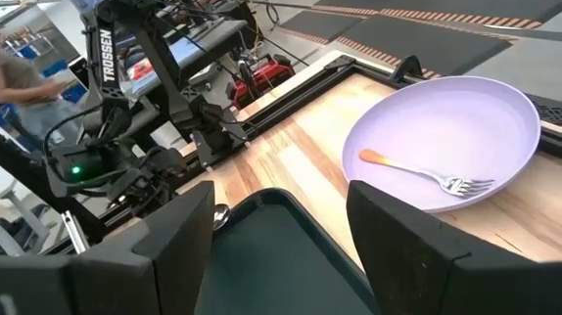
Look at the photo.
Along the gripper's pointing direction, the fork lies ahead of the fingertips by 25.6 centimeters.
With respect to the gripper tips, the lateral displacement of the fork is 25.6 centimeters right.
